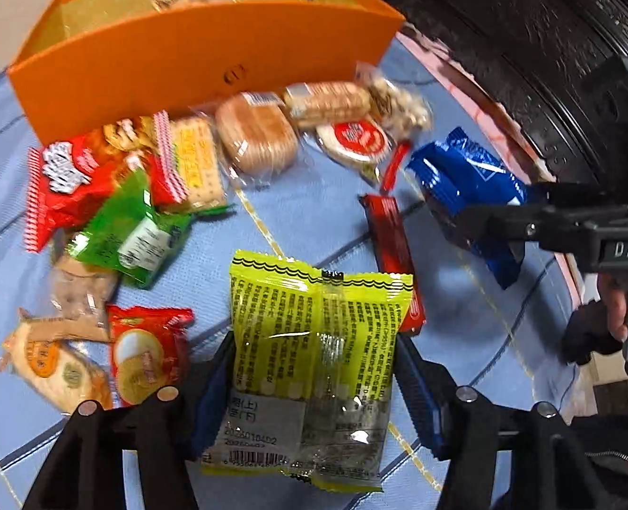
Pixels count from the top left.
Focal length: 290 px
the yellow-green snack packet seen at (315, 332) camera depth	12cm.
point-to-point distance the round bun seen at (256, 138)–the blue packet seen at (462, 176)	15cm.
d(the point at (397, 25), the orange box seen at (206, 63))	20cm.
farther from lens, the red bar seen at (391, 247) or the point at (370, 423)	The red bar seen at (391, 247).
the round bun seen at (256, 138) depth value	21cm.
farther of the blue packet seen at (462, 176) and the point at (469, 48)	The point at (469, 48).
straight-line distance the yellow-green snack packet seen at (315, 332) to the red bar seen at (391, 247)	12cm.
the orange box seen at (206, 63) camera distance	18cm.
